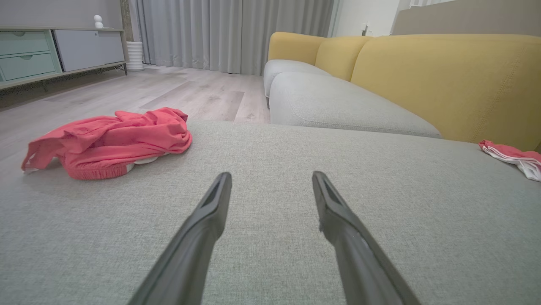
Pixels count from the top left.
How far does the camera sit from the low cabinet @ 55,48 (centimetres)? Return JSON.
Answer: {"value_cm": 152.6}
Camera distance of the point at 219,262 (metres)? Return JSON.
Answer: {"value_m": 0.172}
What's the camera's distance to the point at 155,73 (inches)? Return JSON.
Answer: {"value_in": 108.8}
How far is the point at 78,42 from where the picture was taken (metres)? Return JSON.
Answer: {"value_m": 1.736}
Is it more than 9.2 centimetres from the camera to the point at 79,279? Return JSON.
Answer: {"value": true}
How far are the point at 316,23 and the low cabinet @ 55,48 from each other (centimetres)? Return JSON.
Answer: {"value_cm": 329.8}
